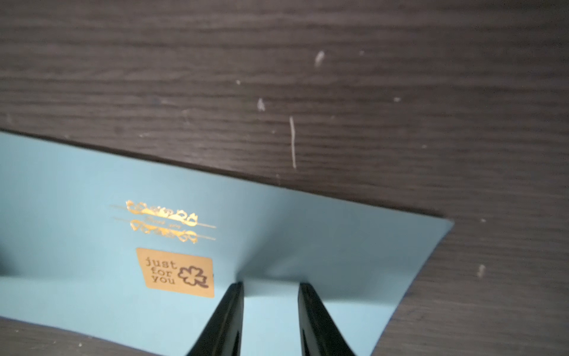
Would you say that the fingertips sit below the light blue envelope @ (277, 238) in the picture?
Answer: Yes.
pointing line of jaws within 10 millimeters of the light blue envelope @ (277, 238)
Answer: No.
